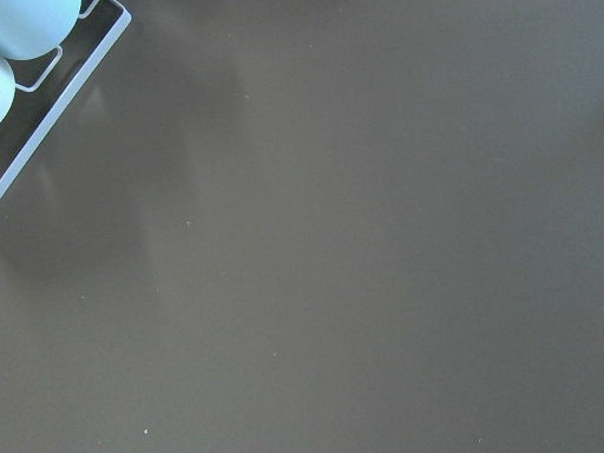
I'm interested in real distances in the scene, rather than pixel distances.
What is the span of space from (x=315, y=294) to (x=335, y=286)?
17 mm

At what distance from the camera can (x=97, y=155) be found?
44.9 cm

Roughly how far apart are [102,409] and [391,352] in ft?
0.77

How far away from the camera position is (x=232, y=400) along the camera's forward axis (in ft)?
1.41

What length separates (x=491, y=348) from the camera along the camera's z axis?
42.0 centimetres

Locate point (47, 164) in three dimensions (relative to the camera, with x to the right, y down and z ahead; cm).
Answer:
(-20.9, -5.1, 45.1)

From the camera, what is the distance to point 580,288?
418mm

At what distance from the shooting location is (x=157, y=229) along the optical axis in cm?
44.2

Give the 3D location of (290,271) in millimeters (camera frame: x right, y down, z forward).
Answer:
(-9, 36, 433)

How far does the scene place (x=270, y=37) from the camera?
445 millimetres

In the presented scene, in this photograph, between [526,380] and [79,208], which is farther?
[79,208]

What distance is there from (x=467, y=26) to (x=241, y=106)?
7.52 inches

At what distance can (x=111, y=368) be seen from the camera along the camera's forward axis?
17.25 inches

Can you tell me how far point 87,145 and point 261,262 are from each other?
0.565 feet

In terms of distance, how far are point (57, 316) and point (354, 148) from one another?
0.902 ft

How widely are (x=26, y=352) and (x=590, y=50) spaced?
1.668 feet

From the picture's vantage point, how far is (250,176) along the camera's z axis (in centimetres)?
44.0

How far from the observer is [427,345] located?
0.42 meters

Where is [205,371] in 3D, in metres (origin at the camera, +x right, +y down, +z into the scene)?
(-0.076, 0.114, 0.433)
